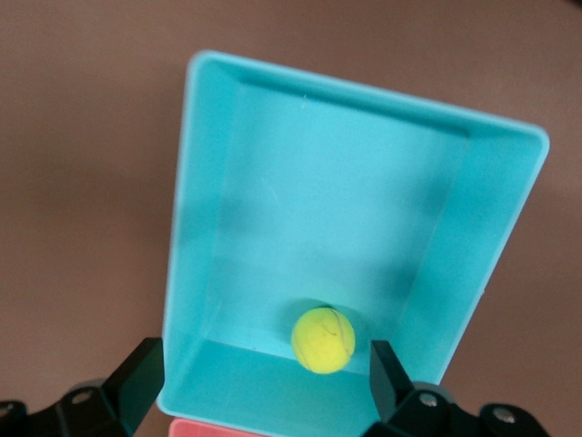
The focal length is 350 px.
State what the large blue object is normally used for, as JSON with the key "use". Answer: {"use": "holding or storing items"}
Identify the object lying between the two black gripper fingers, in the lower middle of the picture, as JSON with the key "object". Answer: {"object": "tennis ball"}
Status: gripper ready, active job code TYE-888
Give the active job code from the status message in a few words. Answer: TYE-888
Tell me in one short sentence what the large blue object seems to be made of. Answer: It seems to be made of plastic.
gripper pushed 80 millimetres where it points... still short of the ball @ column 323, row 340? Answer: yes
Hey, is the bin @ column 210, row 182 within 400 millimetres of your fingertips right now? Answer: yes
